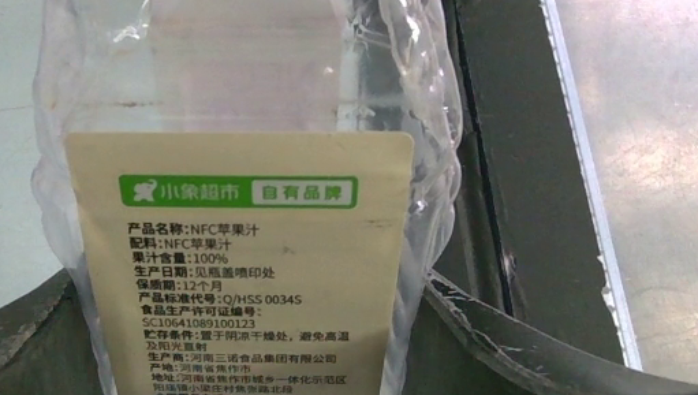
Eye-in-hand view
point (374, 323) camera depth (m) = 0.103
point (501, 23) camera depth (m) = 0.399
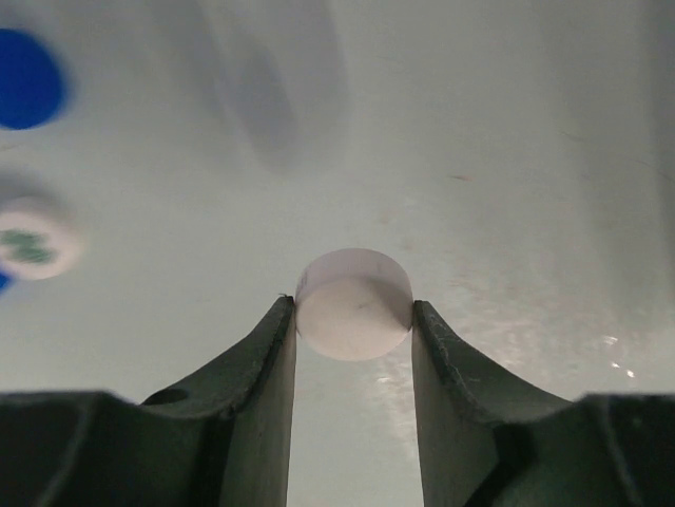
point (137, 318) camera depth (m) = 0.207
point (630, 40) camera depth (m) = 0.172
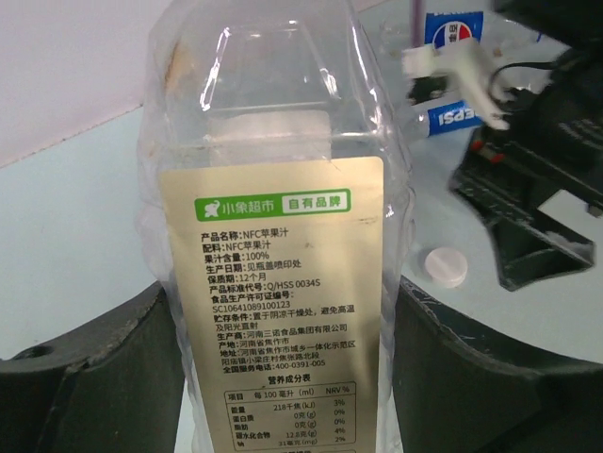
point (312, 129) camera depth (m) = 0.096
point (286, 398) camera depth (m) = 0.116
